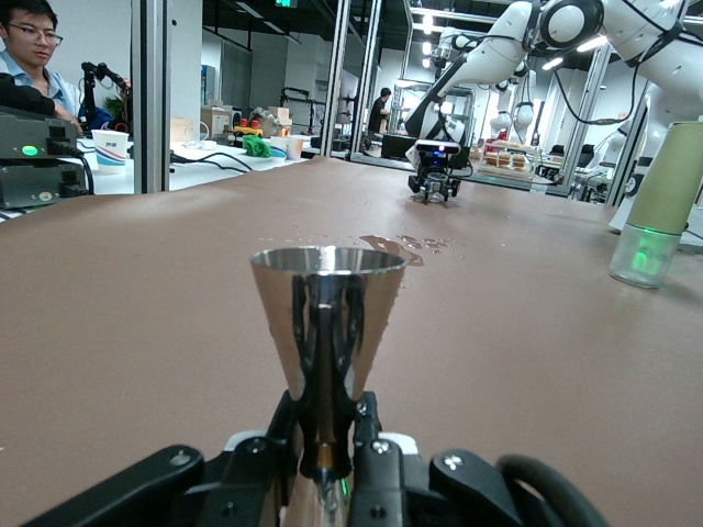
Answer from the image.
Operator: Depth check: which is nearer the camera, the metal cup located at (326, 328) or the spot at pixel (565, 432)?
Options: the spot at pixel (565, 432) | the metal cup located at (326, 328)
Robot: the metal cup located at (326, 328)
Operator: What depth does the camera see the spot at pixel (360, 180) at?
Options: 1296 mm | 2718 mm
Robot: 1296 mm
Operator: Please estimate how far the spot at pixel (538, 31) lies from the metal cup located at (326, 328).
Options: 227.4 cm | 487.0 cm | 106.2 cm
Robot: 106.2 cm
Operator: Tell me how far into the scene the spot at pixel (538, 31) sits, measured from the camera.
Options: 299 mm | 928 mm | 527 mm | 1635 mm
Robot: 928 mm
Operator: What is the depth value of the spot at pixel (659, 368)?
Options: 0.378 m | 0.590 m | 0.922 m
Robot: 0.378 m
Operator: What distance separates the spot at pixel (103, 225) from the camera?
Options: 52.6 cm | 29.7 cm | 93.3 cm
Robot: 52.6 cm
